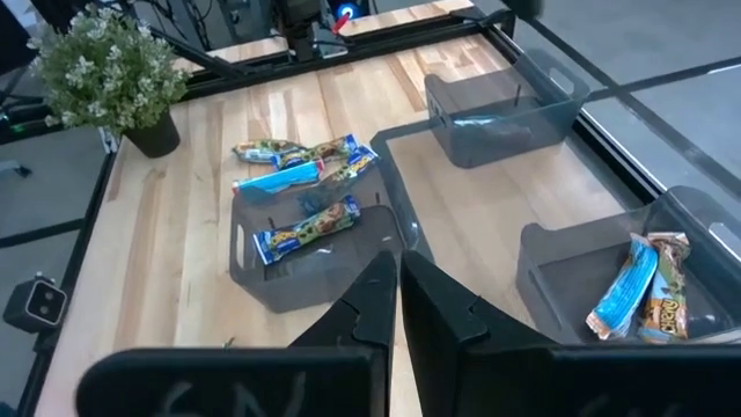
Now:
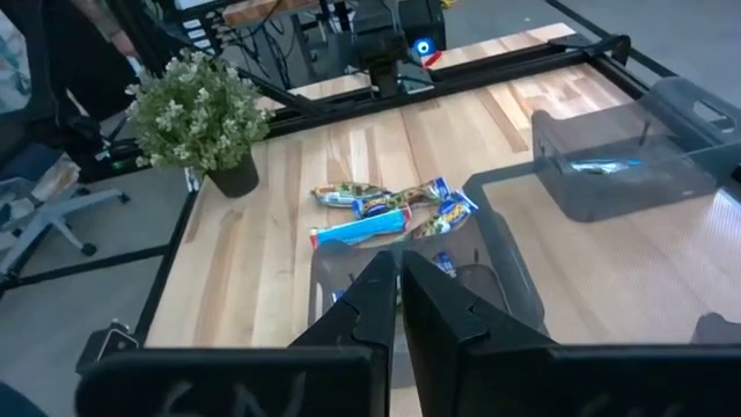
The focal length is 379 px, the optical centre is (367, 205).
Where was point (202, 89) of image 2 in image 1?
[113, 47]
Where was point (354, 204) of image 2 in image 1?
[273, 159]
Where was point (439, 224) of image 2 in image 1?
[347, 173]
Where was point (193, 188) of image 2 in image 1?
[111, 149]
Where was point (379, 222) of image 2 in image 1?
[295, 174]
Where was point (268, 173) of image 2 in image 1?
[189, 133]
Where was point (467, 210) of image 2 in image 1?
[371, 160]
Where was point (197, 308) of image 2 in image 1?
[125, 259]
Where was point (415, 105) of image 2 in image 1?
[330, 69]
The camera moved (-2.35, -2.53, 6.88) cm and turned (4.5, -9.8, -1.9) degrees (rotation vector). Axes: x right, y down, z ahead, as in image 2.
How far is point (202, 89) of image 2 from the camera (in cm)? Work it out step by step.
Match in image 1: (113, 47)
Lens distortion: small
Without the rotation = (113, 47) rotated by (-4.5, 9.8, 1.9) degrees = (208, 87)
Parallax in x = 208 − 202 = 6 px, too small to triangulate
Depth by eye ≈ 47.0 cm
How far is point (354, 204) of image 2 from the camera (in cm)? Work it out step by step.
Match in image 1: (273, 159)
Lens distortion: small
Without the rotation = (273, 159) rotated by (-4.5, 9.8, 1.9) degrees = (341, 188)
Parallax in y = 188 − 204 = -16 px
Pixels from centre = 188 − 205 = -17 px
Depth = (focal length × move down − pixels from centre × move ahead) / parallax = (379 × (-2.53) − (-17) × 6.88) / (-16) = (-958.87 − (-116.96)) / (-16) = -841.91 / (-16) = 52.6 cm
